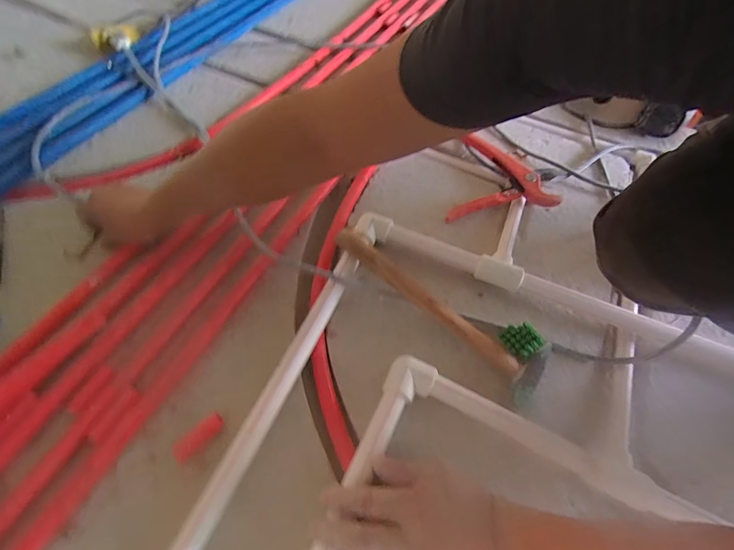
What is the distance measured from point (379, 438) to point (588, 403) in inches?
10.15

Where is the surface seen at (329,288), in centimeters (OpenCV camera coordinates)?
(-4.8, 1.8, 46.4)

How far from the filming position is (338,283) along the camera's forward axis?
47.0cm

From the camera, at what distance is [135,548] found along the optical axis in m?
0.34

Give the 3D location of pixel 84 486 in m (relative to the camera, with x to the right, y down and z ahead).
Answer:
(-0.285, 0.214, 0.362)

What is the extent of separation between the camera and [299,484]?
1.199 feet

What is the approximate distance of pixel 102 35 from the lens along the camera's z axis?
28.82 inches

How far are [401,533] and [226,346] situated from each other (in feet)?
0.92

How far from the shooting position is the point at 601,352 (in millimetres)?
452

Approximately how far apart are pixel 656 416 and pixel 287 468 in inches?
17.45

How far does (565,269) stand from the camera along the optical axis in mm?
554

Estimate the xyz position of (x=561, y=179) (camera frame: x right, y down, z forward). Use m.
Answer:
(0.336, -0.166, 0.618)

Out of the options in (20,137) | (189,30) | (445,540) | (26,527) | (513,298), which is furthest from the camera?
(189,30)

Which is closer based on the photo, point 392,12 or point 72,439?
point 72,439

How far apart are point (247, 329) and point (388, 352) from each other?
184mm

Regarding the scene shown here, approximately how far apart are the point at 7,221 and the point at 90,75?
36.7cm

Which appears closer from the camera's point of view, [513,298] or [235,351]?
[235,351]

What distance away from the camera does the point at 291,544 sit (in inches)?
13.60

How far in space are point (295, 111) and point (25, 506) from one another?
18.04 inches

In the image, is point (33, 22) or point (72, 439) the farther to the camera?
point (33, 22)

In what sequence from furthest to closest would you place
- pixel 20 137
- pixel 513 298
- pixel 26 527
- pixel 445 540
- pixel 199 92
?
pixel 199 92 > pixel 20 137 > pixel 513 298 > pixel 26 527 > pixel 445 540

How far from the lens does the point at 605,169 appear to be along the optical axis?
2.106ft

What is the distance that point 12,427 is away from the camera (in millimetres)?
376
